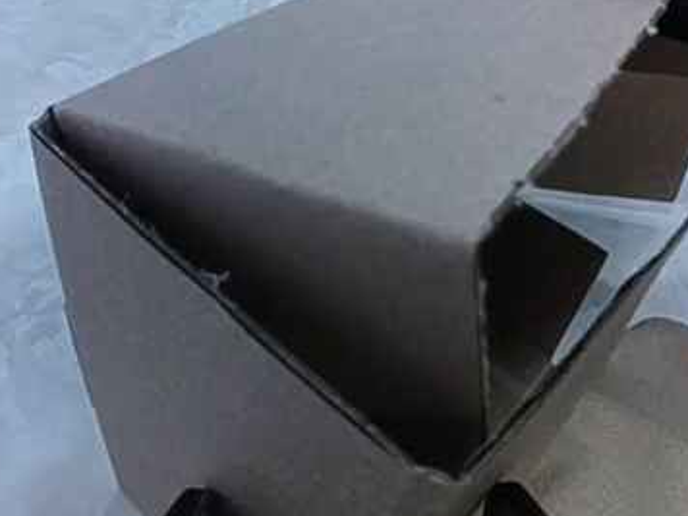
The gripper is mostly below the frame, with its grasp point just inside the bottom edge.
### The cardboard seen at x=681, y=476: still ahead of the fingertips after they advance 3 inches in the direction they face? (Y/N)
N

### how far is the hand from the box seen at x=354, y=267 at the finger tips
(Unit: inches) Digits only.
2.2

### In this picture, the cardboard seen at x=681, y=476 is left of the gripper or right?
right

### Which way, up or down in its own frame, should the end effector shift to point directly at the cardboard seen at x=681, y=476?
down

